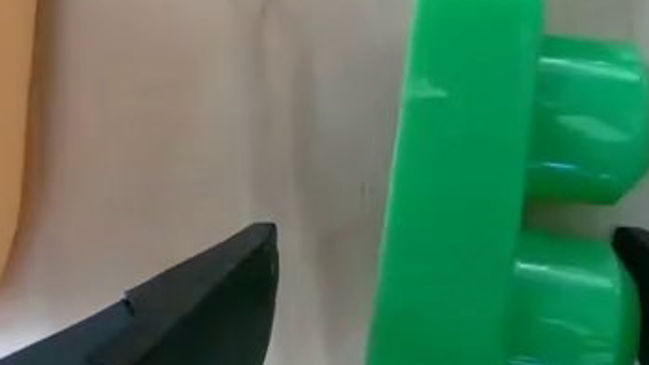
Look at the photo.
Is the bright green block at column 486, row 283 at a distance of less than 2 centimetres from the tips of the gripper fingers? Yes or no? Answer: No
